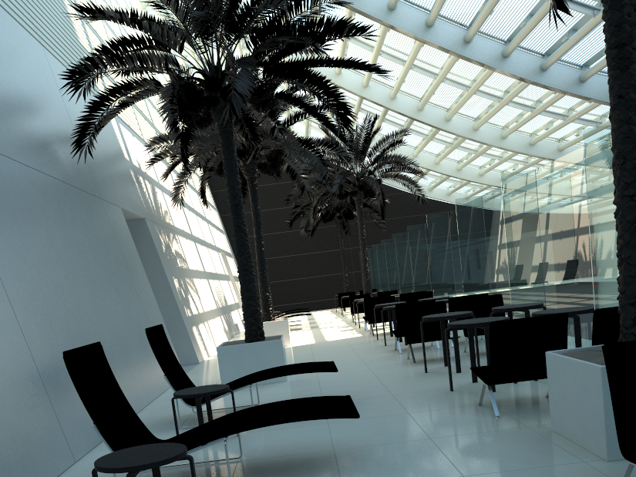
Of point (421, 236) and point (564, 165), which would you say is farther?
point (421, 236)

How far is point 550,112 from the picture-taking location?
2017 centimetres

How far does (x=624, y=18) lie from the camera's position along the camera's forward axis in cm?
506

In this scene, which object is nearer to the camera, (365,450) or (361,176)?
(365,450)

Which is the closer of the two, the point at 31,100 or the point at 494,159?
the point at 31,100

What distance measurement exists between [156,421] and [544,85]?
13.0m

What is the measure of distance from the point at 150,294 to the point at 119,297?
2.14 m

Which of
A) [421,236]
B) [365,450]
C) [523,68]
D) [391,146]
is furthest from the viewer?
[391,146]

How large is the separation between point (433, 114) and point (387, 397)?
16680 mm

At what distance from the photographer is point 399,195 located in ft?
117

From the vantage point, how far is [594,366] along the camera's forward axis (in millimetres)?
4468

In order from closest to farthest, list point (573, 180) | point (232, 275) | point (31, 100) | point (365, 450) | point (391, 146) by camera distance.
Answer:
point (365, 450) → point (573, 180) → point (31, 100) → point (391, 146) → point (232, 275)

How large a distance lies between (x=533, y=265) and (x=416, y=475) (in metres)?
6.28

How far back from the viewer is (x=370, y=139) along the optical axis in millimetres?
23115

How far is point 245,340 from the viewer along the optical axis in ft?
34.6

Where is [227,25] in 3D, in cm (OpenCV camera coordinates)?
(-135, -308, 1069)

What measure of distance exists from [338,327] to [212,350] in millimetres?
5158

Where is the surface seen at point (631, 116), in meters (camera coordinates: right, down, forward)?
(2.18, -0.82, 5.00)

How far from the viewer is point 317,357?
12.8m

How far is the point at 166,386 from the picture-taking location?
10604 mm

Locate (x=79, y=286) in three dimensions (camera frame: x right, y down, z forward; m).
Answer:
(-2.97, 0.59, 8.34)

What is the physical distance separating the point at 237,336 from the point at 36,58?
12795 millimetres

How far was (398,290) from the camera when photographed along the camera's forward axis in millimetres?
21427
